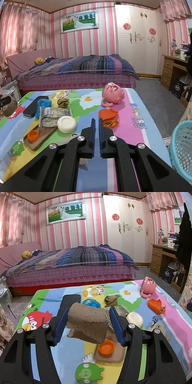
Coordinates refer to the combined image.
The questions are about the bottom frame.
line length the spot at (104, 322) to the brown cardboard tube located at (88, 323)	1.9cm.
the cartoon-print table located at (64, 351) distance from lens	19.0cm.
the brown cardboard tube located at (88, 323) depth (from camera)	10.5cm.
greater camera distance (the brown phone-like slab located at (111, 357), the spot at (23, 222))	The spot at (23, 222).
the orange bottle cap located at (106, 347) distance to camera	19.6cm.
closer one (the spot at (84, 224), the spot at (32, 279))	The spot at (32, 279).
